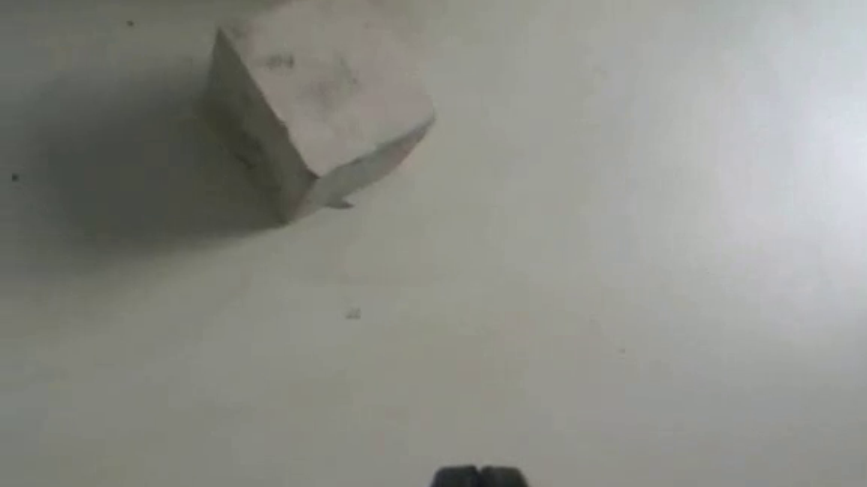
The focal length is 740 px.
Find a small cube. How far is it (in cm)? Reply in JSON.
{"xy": [316, 96], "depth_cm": 17.7}
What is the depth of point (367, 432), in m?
0.208
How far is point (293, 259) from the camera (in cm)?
20.8
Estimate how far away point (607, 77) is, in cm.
26.9
